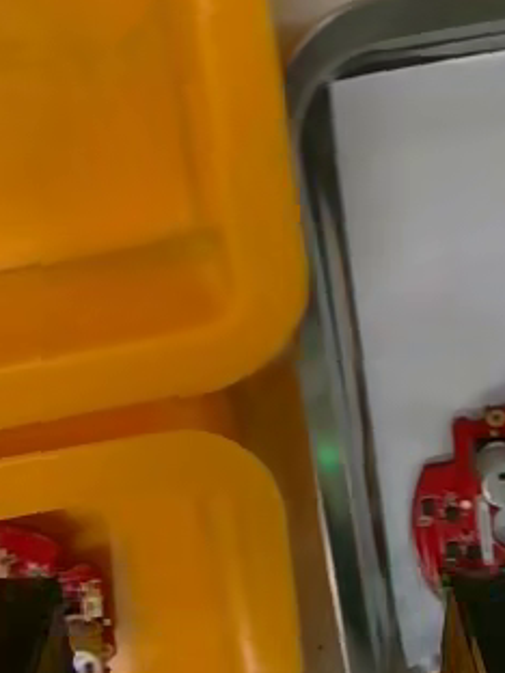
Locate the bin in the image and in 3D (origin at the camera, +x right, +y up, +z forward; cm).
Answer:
(197, 633), at (-1.9, -9.9, 30.6)

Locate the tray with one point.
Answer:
[456, 287]

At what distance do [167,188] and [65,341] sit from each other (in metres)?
0.068

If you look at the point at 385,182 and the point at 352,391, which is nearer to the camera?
the point at 385,182

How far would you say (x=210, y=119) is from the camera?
186mm

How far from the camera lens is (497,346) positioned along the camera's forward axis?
0.285 metres

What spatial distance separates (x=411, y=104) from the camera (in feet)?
0.825

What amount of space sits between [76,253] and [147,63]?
60 mm

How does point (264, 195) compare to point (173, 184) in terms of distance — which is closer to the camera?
point (264, 195)

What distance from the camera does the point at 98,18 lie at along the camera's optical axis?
23.0 cm

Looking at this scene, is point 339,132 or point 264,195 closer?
point 264,195

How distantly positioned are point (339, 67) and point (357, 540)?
146 millimetres

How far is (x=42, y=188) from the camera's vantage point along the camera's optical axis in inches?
9.64

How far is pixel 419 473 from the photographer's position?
29.8cm

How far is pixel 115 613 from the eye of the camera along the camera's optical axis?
29.7 cm

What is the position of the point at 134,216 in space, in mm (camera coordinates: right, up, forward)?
(-35, 36, 252)

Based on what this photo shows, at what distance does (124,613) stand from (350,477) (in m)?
0.091

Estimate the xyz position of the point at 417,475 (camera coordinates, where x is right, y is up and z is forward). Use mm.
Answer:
(56, -46, 298)

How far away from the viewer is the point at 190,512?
28.9cm
